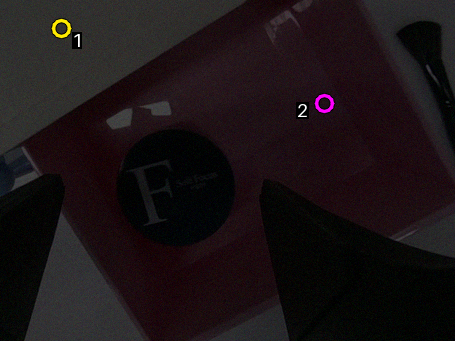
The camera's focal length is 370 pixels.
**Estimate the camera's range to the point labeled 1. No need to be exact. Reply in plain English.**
The point labeled 1 appears at a camera distance of 148 mm.

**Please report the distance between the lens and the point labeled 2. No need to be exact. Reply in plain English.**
Seen from the camera, the point labeled 2 lies at a depth of 219 mm.

